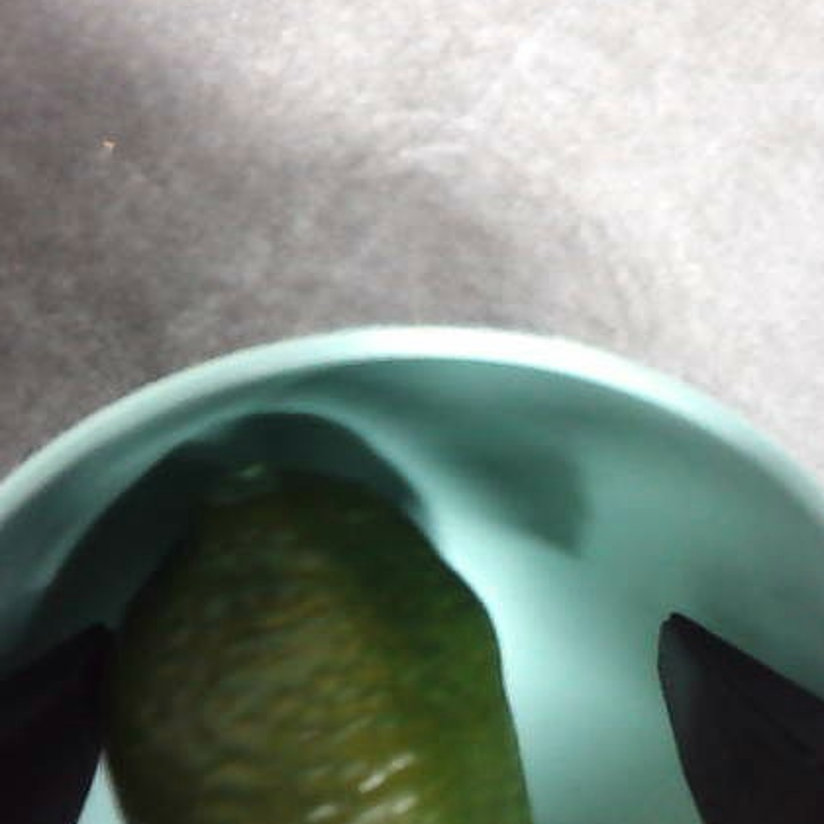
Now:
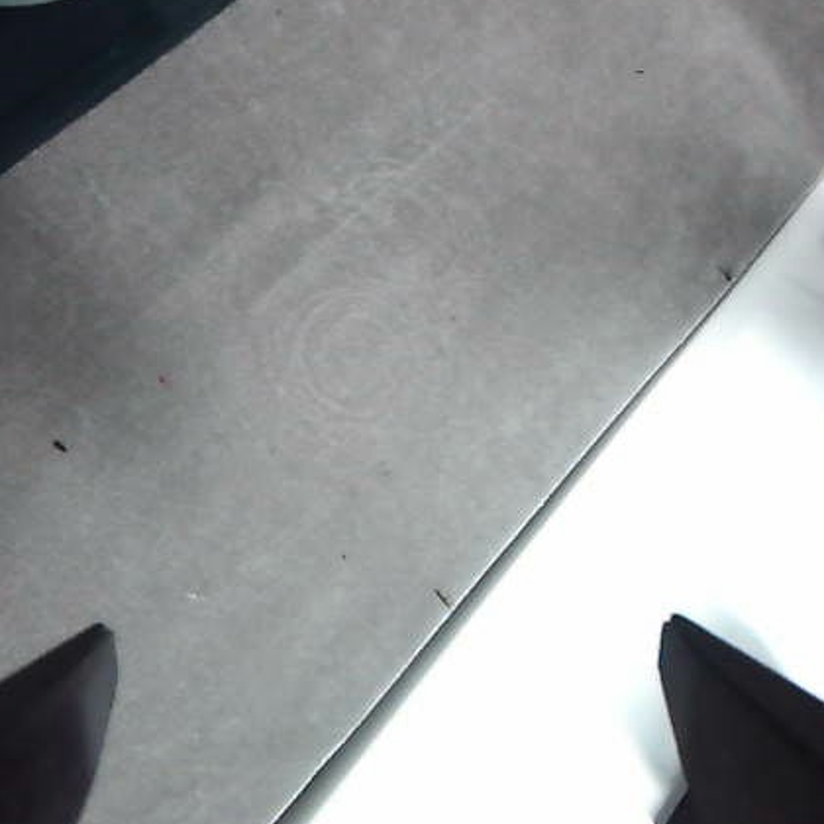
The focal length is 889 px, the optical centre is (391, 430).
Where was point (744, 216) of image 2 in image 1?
out of view
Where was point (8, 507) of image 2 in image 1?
out of view
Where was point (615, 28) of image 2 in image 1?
out of view
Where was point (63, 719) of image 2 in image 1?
on the gripper
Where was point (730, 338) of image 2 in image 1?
out of view
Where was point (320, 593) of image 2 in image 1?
out of view
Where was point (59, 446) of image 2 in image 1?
out of view
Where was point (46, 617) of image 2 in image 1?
out of view
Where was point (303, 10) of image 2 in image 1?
out of view
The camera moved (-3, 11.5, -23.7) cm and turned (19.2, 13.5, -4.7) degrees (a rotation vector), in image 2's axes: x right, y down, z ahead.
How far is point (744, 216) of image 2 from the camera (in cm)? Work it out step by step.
In image 1: out of view, so can't triangulate
Estimated depth ≈ 45.4 cm
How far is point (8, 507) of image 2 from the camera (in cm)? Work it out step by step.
In image 1: out of view, so can't triangulate
Estimated depth ≈ 31.1 cm
